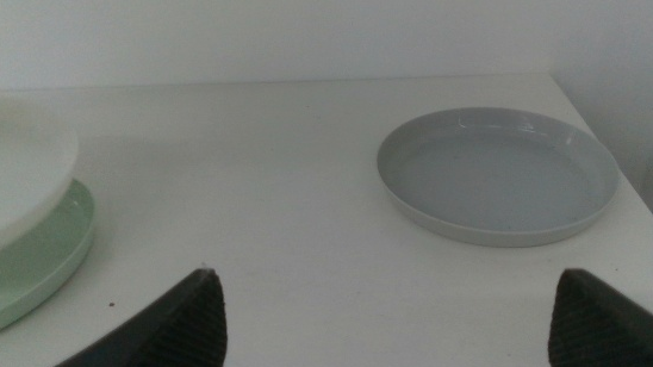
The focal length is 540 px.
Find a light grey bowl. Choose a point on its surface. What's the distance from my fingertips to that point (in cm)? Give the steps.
Where the fingertips would meet: at (390, 309), depth ~ 11.9 cm
Light grey bowl: at (501, 178), depth ~ 43.3 cm
Ahead = object depth - fingertip depth = 43.3 - 11.9 = 31.4 cm
Right of the fingertips ~ 10.7 cm
Down from the fingertips ~ -2.2 cm
Distance = sqrt(ahead**2 + right**2 + down**2) = sqrt(31.4**2 + 10.7**2 + (-2.2)**2) = 33.2 cm
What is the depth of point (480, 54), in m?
0.608
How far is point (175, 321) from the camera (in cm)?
9.2
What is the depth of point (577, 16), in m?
0.585
